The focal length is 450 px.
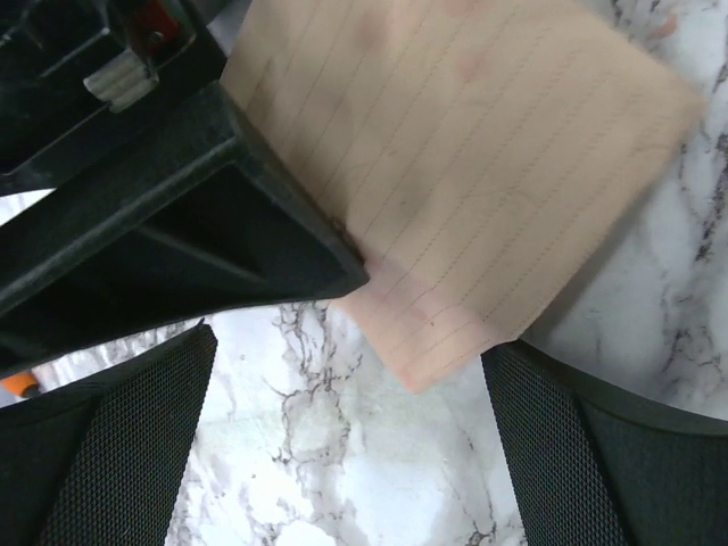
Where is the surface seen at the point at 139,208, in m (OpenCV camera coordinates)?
(-0.038, -0.012, 0.074)

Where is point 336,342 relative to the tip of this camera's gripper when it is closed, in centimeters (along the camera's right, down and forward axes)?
(-0.7, 0.9, 4.7)

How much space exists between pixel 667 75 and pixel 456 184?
0.053 metres

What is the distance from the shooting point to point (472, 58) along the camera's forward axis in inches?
4.46

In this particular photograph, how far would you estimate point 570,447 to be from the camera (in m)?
0.088

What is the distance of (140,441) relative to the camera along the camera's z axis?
0.333 feet

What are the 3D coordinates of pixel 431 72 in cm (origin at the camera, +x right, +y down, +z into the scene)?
(1.7, -5.5, 11.9)

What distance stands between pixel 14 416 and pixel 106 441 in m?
0.017

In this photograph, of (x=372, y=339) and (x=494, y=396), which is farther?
(x=372, y=339)

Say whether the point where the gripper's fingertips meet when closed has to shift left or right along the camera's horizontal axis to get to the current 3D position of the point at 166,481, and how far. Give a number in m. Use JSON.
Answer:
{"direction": "left", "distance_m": 0.045}

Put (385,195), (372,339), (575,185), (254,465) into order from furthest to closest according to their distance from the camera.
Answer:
(254,465), (372,339), (385,195), (575,185)

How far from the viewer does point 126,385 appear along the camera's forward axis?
96mm

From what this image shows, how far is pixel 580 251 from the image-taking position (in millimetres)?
115

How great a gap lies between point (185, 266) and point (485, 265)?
80 mm

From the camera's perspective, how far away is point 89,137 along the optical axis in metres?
0.122

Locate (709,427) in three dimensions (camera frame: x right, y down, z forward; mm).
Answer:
(51, 22, 66)

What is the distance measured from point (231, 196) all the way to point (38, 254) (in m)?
0.035

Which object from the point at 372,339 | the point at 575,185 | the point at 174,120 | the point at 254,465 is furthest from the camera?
the point at 254,465

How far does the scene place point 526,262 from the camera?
0.123 m

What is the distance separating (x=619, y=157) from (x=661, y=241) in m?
0.027

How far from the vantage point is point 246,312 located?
22.7 centimetres

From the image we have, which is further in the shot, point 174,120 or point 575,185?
point 575,185

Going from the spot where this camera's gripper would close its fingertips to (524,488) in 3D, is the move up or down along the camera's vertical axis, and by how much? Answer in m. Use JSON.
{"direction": "down", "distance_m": 0.035}

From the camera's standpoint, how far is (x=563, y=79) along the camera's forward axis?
0.106m

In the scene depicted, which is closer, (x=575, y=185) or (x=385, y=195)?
(x=575, y=185)

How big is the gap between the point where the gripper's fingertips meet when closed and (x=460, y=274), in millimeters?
43

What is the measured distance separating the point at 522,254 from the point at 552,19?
5.7 cm
